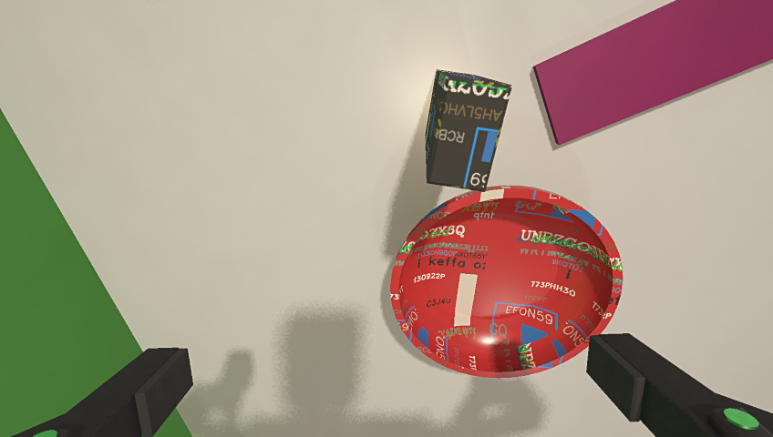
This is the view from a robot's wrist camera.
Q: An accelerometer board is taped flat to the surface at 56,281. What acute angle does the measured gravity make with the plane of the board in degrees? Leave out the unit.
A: 0
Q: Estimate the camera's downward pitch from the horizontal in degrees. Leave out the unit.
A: 66
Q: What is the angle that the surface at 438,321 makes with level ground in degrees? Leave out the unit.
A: 41
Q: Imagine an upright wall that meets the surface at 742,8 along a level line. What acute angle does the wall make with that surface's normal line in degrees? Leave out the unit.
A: 0
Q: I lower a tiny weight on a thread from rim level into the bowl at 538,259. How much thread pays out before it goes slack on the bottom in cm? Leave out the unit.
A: 2
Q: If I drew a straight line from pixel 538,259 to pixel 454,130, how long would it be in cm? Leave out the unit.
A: 10
